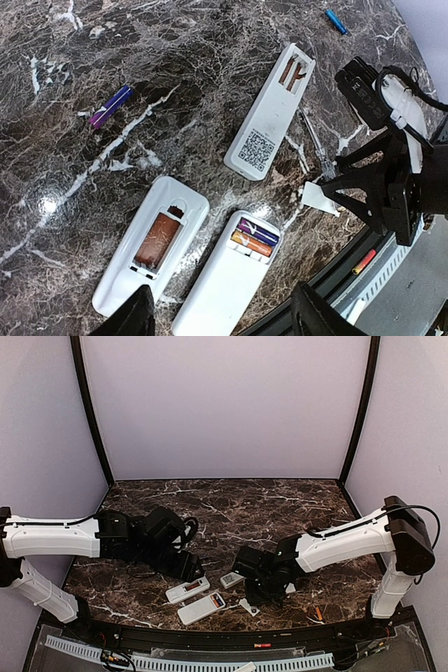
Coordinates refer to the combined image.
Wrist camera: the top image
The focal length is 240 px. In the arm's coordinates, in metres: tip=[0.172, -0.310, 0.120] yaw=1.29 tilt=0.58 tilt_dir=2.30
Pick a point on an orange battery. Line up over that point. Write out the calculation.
Orange battery: pixel (253, 243)
Spot straight below the gripper: (184, 245)
Offset right in the picture: about 0.061 m
Offset up in the picture: about -0.005 m
Picture right, in the arm's axes = (cos(yaw), sin(yaw)) = (cos(1.29), sin(1.29)) = (0.277, 0.961)
Picture up, in the arm's axes = (-sin(yaw), cos(yaw)) = (-0.961, 0.277)
Move = offset right * picture right + offset up * picture up = 0.061 * (0.277, 0.961) + (-0.005) * (-0.961, 0.277) = (0.022, 0.057) m
Target = tip + move = (0.172, -0.310) + (0.022, 0.057) = (0.194, -0.253) m
Distance to move = sqrt(0.022^2 + 0.057^2) = 0.061 m
Lined up before the move (within 0.02 m)? 0.061 >= 0.02, so no
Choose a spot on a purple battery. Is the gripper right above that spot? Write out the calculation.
Purple battery: pixel (109, 106)
Spot straight below the gripper: (184, 245)
Offset right in the picture: about -0.060 m
Offset up in the picture: about 0.110 m
Picture right, in the arm's axes = (cos(yaw), sin(yaw)) = (cos(1.29), sin(1.29)) = (0.277, 0.961)
Picture up, in the arm's axes = (-sin(yaw), cos(yaw)) = (-0.961, 0.277)
Move = offset right * picture right + offset up * picture up = -0.060 * (0.277, 0.961) + 0.110 * (-0.961, 0.277) = (-0.122, -0.027) m
Target = tip + move = (0.172, -0.310) + (-0.122, -0.027) = (0.050, -0.337) m
Distance to move = sqrt((-0.122)^2 + (-0.027)^2) = 0.125 m
Lined up (within 0.02 m)? 0.125 >= 0.02, so no
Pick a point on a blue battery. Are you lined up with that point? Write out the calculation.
Blue battery: pixel (335, 21)
Spot straight below the gripper: (184, 245)
Offset right in the picture: about 0.208 m
Offset up in the picture: about 0.268 m
Picture right, in the arm's axes = (cos(yaw), sin(yaw)) = (cos(1.29), sin(1.29)) = (0.277, 0.961)
Picture up, in the arm's axes = (-sin(yaw), cos(yaw)) = (-0.961, 0.277)
Move = offset right * picture right + offset up * picture up = 0.208 * (0.277, 0.961) + 0.268 * (-0.961, 0.277) = (-0.200, 0.274) m
Target = tip + move = (0.172, -0.310) + (-0.200, 0.274) = (-0.028, -0.036) m
Distance to move = sqrt((-0.200)^2 + 0.274^2) = 0.339 m
Lined up (within 0.02 m)? 0.339 >= 0.02, so no
